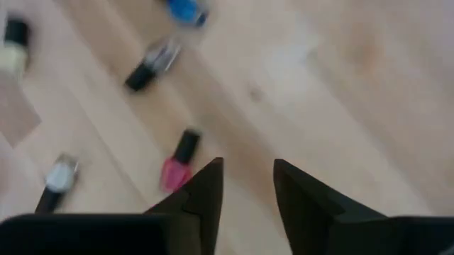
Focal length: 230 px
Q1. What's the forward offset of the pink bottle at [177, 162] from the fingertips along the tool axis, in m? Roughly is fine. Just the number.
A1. 0.09

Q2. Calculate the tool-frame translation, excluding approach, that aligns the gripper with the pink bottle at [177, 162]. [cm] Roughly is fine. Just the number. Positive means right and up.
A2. [-5, -5]

